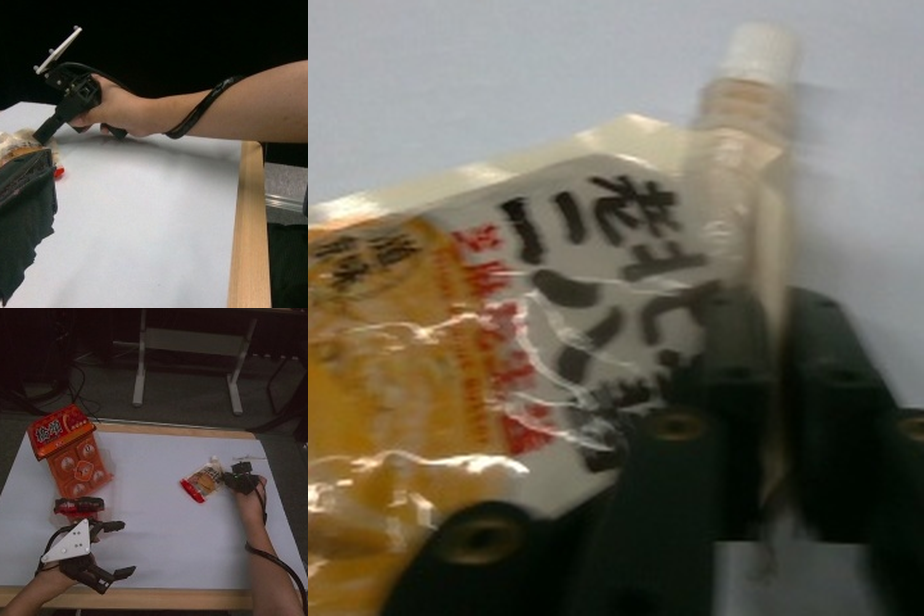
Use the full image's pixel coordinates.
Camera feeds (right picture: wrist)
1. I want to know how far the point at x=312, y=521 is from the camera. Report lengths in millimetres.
94 mm
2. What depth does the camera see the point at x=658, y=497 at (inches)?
2.4 in
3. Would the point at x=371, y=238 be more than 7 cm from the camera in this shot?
yes
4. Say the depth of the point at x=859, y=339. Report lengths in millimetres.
78 mm
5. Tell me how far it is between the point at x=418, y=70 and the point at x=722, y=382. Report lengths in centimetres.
14.0 cm
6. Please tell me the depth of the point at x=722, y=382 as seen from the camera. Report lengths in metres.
0.072 m
